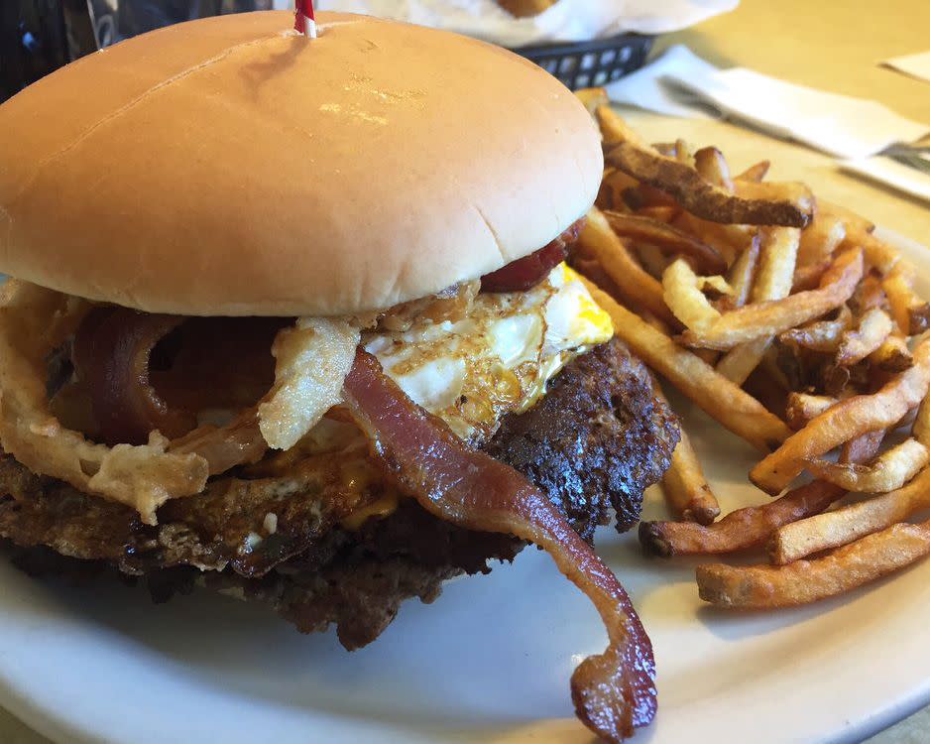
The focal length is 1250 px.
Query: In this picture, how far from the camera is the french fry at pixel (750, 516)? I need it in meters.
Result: roughly 0.288m
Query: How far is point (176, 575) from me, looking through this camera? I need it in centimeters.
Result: roughly 25.6cm
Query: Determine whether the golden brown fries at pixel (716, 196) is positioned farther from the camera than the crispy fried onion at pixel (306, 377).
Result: yes
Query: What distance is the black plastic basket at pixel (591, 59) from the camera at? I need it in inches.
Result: roughly 20.9in
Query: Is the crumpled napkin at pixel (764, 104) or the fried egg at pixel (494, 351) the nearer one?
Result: the fried egg
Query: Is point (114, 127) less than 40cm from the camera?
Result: yes
